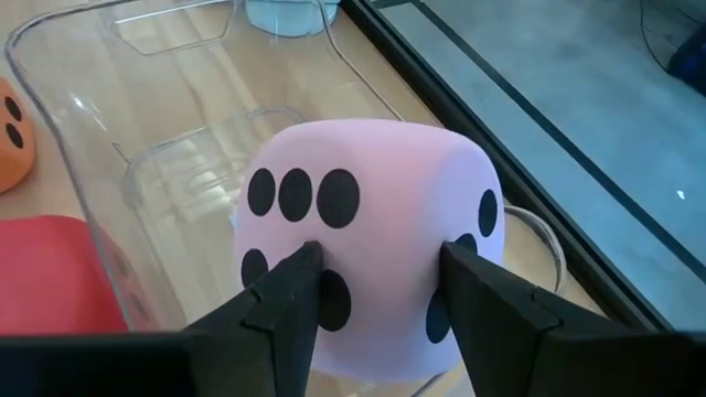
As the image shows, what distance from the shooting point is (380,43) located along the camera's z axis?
372mm

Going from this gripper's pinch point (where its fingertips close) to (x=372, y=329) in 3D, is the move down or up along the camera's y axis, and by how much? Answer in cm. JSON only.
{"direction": "down", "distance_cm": 1.8}

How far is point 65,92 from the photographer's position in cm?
28.9

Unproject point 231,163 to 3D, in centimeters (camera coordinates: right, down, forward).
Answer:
(-9.3, -2.6, 27.7)

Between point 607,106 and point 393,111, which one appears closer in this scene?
point 393,111

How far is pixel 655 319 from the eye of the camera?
0.241 metres

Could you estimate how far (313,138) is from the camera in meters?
0.114

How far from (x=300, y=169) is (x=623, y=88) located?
2.197 m

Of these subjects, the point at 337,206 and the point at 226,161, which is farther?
the point at 226,161

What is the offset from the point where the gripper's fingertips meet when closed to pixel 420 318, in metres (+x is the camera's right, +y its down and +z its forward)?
(0.009, 0.015, -0.011)

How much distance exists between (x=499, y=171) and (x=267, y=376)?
0.919ft

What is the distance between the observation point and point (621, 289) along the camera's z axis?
0.250 m

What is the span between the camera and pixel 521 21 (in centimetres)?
196.1

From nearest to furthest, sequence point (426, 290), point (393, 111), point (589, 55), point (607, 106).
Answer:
point (426, 290), point (393, 111), point (607, 106), point (589, 55)

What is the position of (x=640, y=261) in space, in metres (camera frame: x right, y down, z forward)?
(1.029, 0.230, 1.260)

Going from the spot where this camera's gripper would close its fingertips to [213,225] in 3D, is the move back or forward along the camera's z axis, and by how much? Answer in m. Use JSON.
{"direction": "forward", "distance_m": 0.139}

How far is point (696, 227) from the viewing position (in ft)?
4.446

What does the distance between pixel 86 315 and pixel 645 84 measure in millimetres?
2389

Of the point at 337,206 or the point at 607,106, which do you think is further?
the point at 607,106

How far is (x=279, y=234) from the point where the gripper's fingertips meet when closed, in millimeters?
35

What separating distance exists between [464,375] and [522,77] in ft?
5.870

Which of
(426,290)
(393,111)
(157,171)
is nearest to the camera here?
(426,290)

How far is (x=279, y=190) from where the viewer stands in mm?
120

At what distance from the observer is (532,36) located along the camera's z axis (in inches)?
74.42

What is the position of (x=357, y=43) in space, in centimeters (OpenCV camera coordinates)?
(0.8, -16.2, 37.7)

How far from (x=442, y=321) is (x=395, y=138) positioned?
0.181 feet

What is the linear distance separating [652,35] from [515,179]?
251.2 cm
